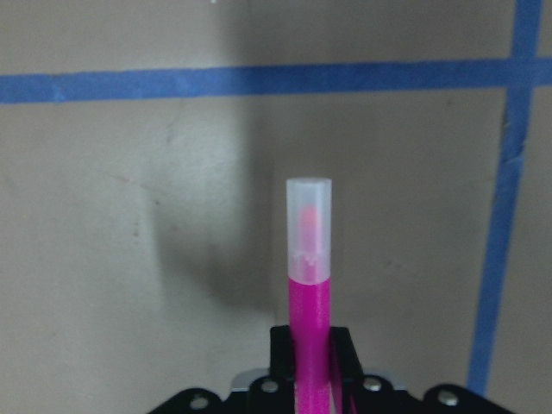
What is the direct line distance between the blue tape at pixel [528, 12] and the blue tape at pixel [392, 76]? 5.9cm
